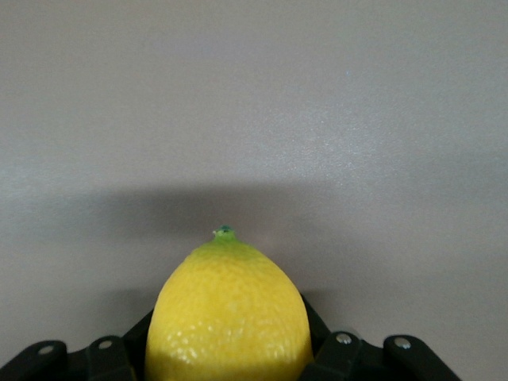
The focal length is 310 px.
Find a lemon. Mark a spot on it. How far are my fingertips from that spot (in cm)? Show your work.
Where the fingertips would meet: pixel (235, 303), depth ≈ 16.4 cm
Lemon: pixel (230, 321), depth ≈ 9.9 cm
Forward = object depth - fingertip depth = 9.9 - 16.4 = -6.5 cm
Right of the fingertips ≈ 0.3 cm
Down from the fingertips ≈ -1.8 cm
Straight-line distance = √(forward² + right² + down²) = √((-6.5)² + 0.3² + (-1.8)²) = 6.8 cm
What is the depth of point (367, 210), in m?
0.169
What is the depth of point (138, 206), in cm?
17.2
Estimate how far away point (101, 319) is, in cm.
17.5
